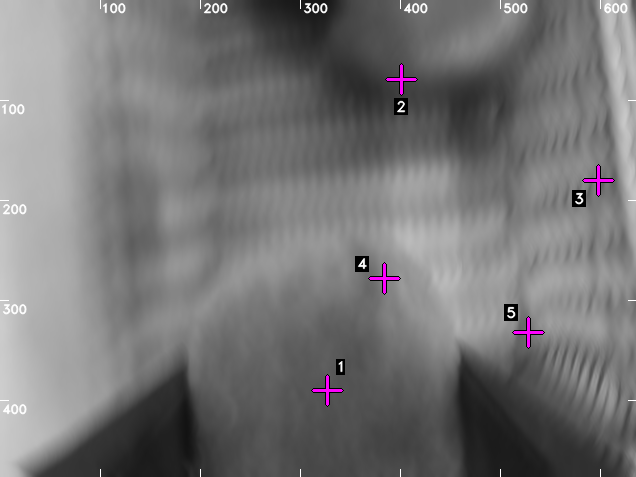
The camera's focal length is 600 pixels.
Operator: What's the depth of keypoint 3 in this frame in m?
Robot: That's 0.219 m.
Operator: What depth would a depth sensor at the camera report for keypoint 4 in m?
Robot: It's roughly 0.111 m from the lens.
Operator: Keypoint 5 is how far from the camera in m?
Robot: It's about 0.258 m away.
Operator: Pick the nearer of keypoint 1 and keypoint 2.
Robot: Keypoint 1 is closer.
